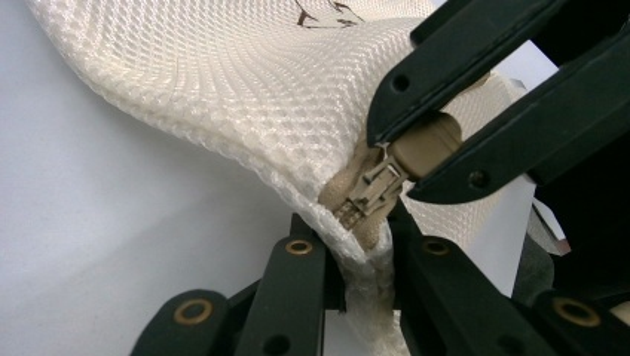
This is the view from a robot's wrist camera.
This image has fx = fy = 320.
### How far from the surface at x=147, y=208 is the surface at x=566, y=113?
As the crow flies, the surface at x=566, y=113 to the surface at x=147, y=208 is 3.9 in.

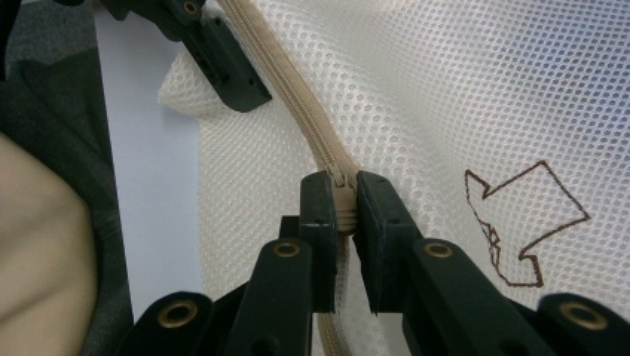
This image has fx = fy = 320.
### How far from the surface at x=422, y=57 is the surface at x=293, y=287?
As the crow flies, the surface at x=293, y=287 to the surface at x=422, y=57 is 6.7 in.

